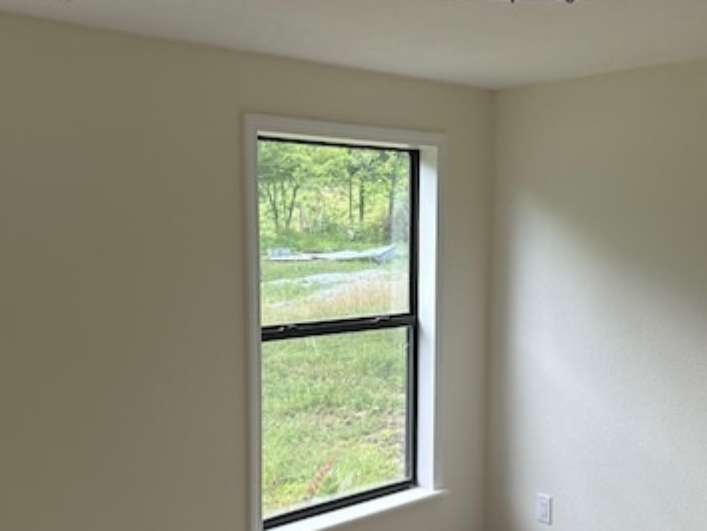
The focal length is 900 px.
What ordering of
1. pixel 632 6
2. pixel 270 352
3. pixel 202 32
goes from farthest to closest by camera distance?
pixel 270 352 → pixel 202 32 → pixel 632 6

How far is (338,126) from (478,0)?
1074mm

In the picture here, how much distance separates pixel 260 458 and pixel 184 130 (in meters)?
1.17

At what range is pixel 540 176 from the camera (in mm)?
3668

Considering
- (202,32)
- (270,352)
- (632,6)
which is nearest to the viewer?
(632,6)

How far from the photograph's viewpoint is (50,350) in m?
2.72

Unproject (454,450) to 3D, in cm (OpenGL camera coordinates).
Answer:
(44, -80, -383)

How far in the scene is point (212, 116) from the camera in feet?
9.91

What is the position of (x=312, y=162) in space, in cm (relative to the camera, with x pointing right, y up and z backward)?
(-15, 38, -341)

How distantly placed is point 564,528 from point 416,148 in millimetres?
1689

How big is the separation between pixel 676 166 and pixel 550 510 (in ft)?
4.98

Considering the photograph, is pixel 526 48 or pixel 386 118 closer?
pixel 526 48

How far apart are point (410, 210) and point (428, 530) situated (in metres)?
1.36

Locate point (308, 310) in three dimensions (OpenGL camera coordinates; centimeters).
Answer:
(-17, -17, -343)

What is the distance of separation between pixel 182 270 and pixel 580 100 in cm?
167

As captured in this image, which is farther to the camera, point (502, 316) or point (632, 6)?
point (502, 316)

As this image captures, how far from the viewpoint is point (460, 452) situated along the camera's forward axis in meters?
3.85

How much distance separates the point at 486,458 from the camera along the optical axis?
3953 millimetres

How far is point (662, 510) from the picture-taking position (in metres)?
3.26

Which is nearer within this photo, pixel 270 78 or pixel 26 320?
pixel 26 320

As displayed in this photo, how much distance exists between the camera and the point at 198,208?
3.00 meters

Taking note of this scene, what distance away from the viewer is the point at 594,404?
11.4 ft

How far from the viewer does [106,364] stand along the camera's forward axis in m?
2.84
